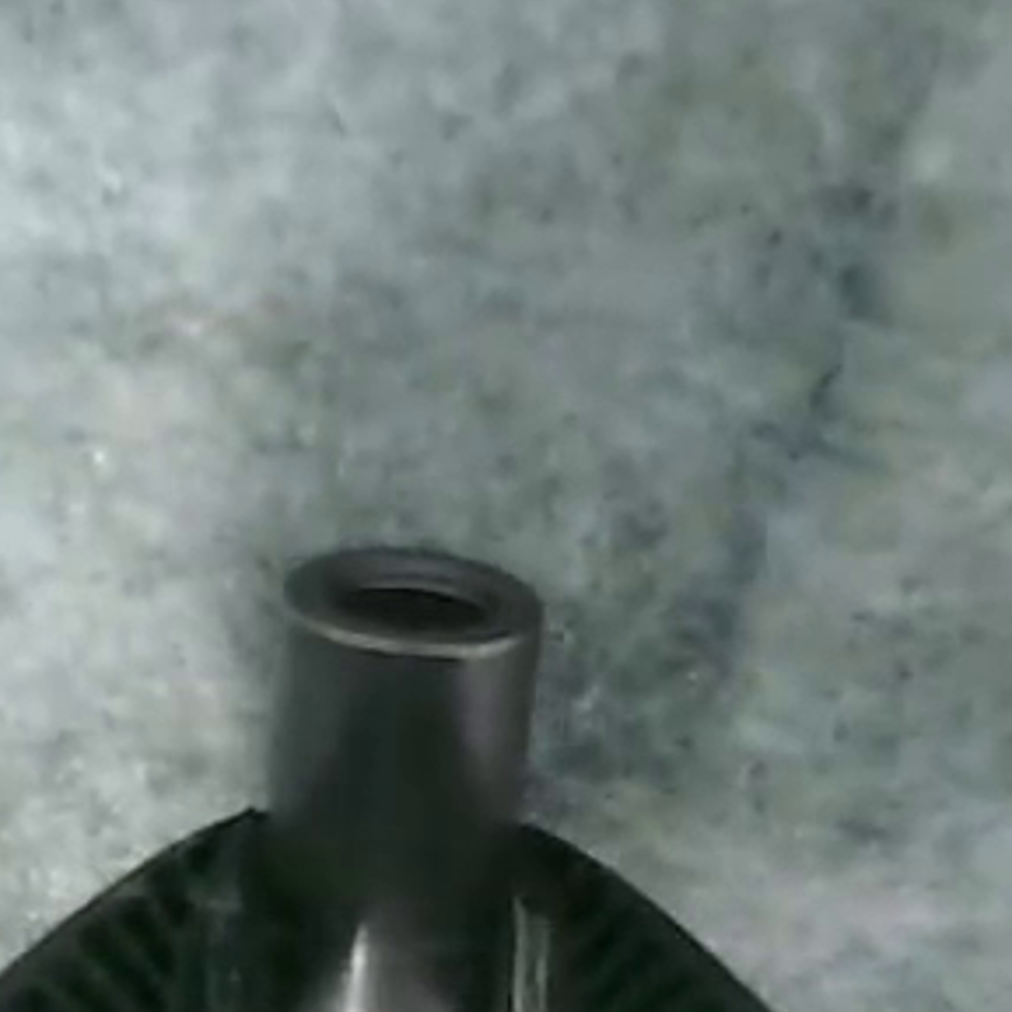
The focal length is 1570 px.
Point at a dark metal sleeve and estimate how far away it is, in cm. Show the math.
Pixel: (407, 670)
Opposite edges: (271, 800), (515, 824)
Apparent span = sqrt((515 - 271)^2 + (824 - 800)^2) = 245 px
Actual span ≈ 1.7 cm
Distance = focal length * actual span / apparent span = 1570 * 1.7 / 245 = 10.9 cm
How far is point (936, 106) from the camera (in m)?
0.11
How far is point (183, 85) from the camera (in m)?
0.11
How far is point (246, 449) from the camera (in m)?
0.12
